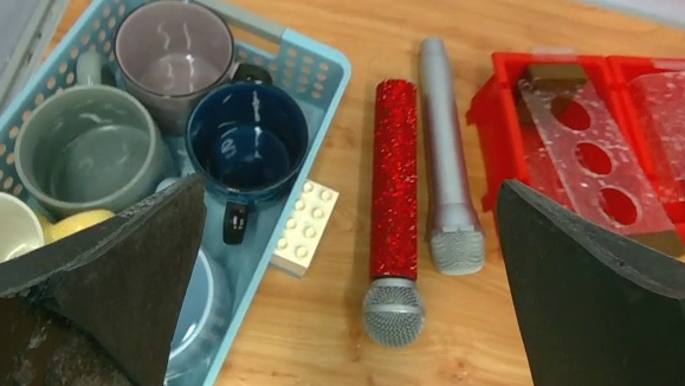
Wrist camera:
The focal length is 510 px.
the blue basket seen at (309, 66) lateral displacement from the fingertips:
38 mm left
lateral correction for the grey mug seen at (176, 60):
left
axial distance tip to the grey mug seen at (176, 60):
247 mm
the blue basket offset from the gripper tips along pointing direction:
238 mm
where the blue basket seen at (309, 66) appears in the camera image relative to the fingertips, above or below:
above
